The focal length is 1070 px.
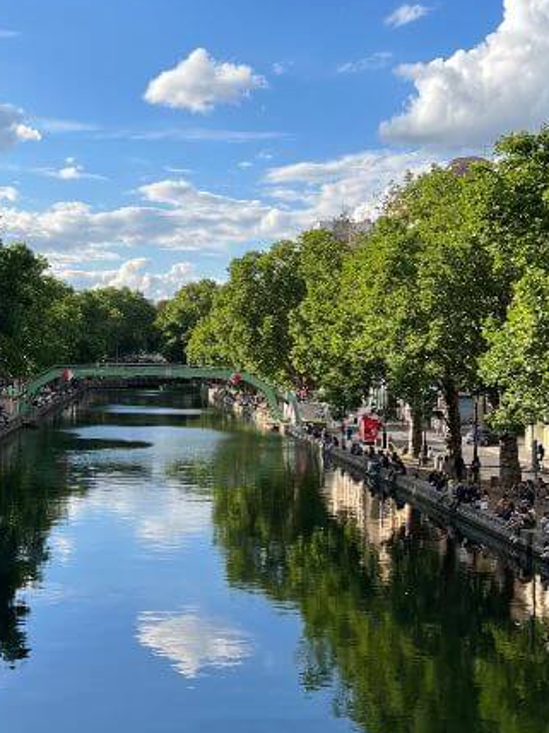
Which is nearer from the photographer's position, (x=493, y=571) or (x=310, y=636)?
(x=310, y=636)

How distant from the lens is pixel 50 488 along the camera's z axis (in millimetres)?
63468

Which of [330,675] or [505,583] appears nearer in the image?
[330,675]

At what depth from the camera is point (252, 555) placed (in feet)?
148

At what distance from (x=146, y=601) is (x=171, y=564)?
640 centimetres

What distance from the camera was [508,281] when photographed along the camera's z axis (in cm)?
5344

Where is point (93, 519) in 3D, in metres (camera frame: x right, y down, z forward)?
(-9.03, 7.62, 52.66)

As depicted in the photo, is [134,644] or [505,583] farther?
[505,583]

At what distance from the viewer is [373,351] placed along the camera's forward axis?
6349 centimetres

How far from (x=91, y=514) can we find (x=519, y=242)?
30.1 meters

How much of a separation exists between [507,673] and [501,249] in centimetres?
1242

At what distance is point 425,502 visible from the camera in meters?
60.9

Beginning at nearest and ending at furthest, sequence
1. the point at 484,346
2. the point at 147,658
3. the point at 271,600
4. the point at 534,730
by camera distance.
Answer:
the point at 534,730 < the point at 147,658 < the point at 271,600 < the point at 484,346

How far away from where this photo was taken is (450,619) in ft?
114

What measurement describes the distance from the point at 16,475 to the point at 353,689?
46139 millimetres

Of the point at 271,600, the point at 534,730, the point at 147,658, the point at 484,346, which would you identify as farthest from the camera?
the point at 484,346

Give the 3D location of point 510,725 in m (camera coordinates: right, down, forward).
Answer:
(5.30, 8.12, 24.95)

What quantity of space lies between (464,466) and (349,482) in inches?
410

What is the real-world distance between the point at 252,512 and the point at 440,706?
3092 centimetres

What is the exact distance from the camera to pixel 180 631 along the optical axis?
32597 millimetres

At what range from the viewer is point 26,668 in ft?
92.6

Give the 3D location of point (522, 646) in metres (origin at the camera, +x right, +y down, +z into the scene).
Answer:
(7.04, 8.01, 31.57)

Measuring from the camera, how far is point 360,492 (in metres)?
67.2
